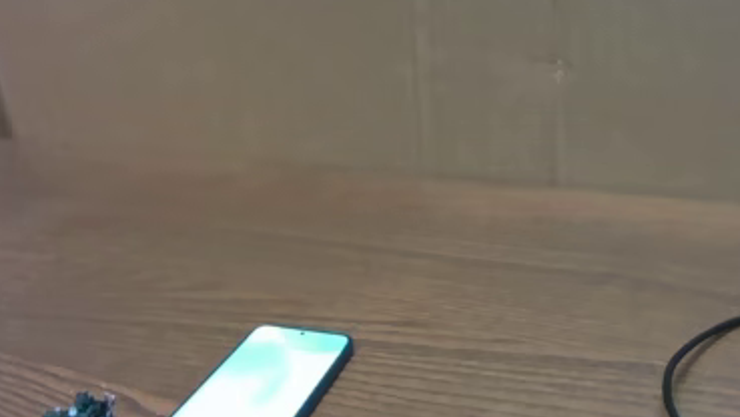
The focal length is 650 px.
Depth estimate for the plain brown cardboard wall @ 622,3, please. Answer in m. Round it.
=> 0.54 meters.
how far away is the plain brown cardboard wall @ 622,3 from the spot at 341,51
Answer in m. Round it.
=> 0.30 meters.
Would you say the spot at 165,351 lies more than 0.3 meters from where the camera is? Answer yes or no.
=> Yes.
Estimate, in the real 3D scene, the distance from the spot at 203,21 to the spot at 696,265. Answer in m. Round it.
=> 0.60 meters.
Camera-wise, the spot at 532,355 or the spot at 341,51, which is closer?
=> The spot at 532,355.
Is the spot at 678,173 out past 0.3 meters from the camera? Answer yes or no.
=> Yes.
